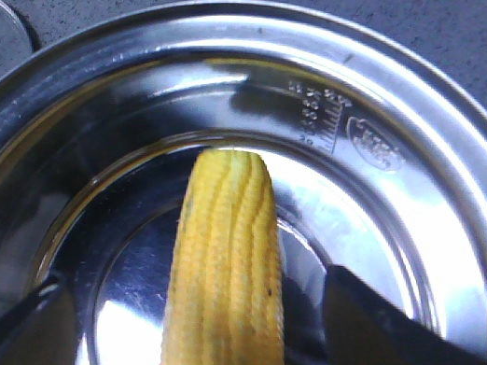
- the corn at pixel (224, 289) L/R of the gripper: Right.
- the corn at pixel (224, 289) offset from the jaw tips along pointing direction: 1.9 inches.
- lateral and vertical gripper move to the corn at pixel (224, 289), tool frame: Right: 0.4 inches / down: 1.2 inches.
